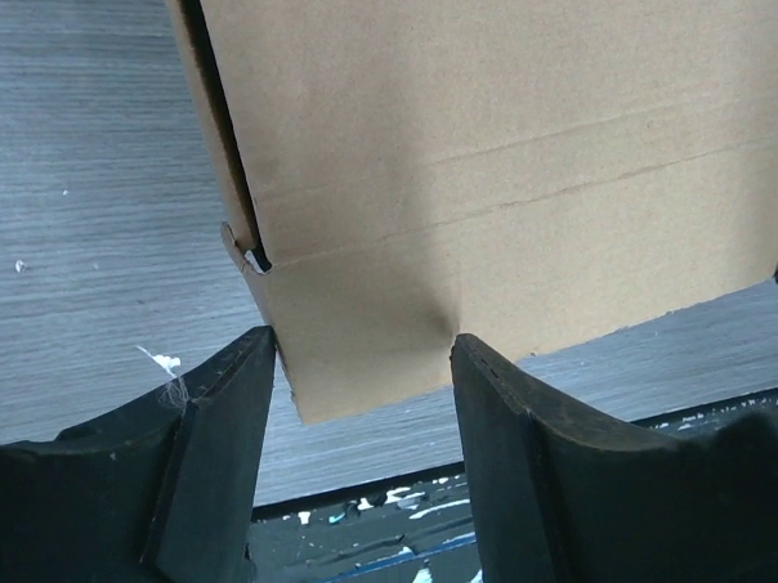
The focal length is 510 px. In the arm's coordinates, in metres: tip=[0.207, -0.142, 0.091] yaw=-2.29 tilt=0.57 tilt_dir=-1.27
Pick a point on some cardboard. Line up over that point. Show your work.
Cardboard: pixel (522, 157)
Where the gripper would land: (358, 333)
Error right in the image ≈ 0.047 m
Error up in the image ≈ 0.050 m
Image right, in the arm's axes = (cos(yaw), sin(yaw)) = (cos(-2.29), sin(-2.29)) = (-0.659, -0.752)
Image up, in the arm's axes = (-sin(yaw), cos(yaw)) = (0.752, -0.659)
Move = error right · image right + error up · image up = 0.047 · (-0.659, -0.752) + 0.050 · (0.752, -0.659) = (0.007, -0.068) m
New position = tip + move = (0.207, -0.142) + (0.007, -0.068) = (0.214, -0.210) m
Distance to move = √(0.007² + (-0.068)²) = 0.068 m
Already lined up (within 0.02 m)? 0.068 ≥ 0.02, so no
